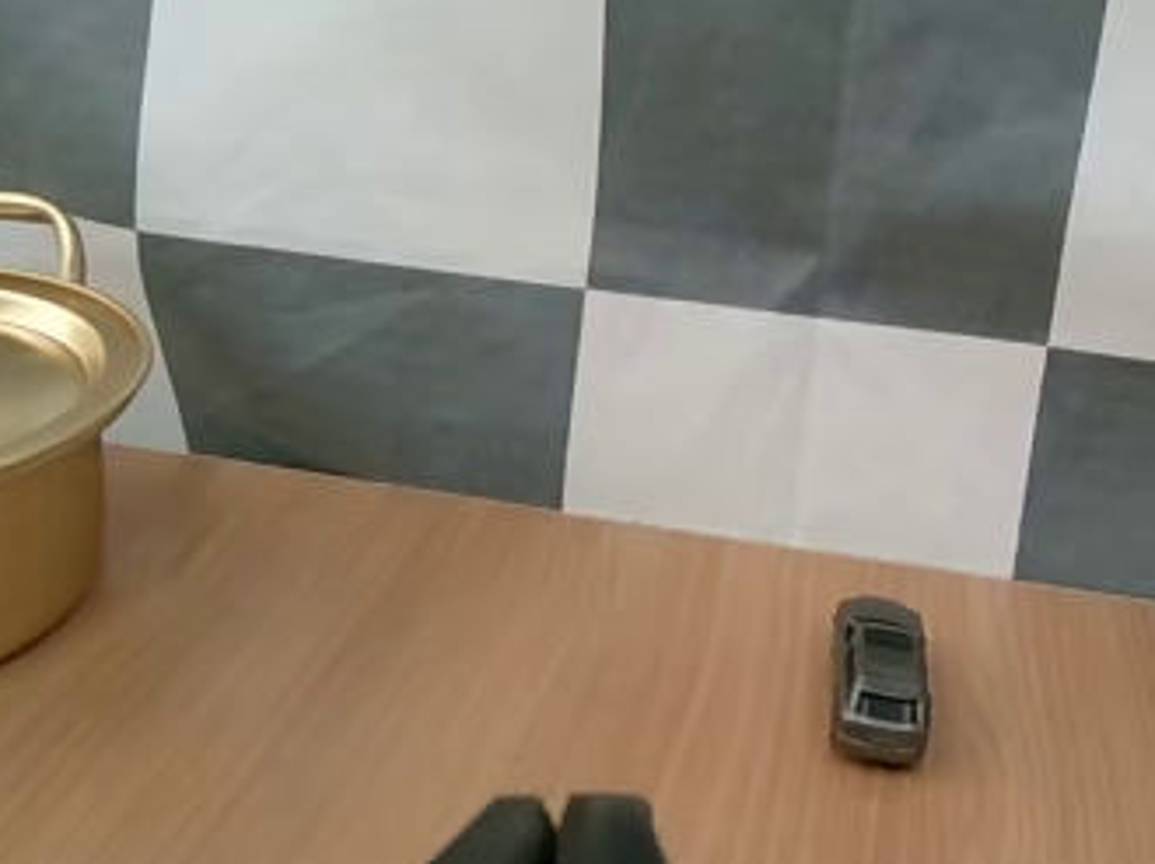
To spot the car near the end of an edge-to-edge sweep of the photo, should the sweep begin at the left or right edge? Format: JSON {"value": "left"}
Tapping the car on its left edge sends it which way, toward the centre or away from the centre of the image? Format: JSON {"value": "away from the centre"}
